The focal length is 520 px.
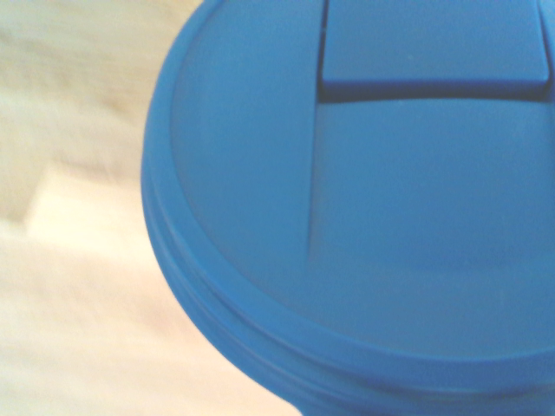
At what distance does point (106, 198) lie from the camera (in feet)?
1.246

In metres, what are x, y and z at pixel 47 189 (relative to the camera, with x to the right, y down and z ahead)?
(-0.167, -0.010, 0.383)

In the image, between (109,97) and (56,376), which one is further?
(109,97)

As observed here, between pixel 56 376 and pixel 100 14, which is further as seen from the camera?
pixel 100 14

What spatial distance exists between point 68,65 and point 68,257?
0.487 ft

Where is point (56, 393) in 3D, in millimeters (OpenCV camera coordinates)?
(-144, 124, 346)

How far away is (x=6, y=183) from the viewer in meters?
0.385

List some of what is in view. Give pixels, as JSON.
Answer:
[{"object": "dark blue lid", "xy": [364, 200]}]

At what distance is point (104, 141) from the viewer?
39.0cm

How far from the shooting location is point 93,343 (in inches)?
13.95

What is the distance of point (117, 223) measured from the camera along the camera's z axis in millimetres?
375

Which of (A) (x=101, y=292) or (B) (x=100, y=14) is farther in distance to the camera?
(B) (x=100, y=14)

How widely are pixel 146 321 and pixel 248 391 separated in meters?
0.083

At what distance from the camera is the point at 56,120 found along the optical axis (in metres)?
0.395

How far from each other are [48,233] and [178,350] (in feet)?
0.411

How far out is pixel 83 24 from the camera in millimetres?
414

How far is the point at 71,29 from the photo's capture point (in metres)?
0.413

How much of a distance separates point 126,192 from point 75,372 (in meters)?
0.125
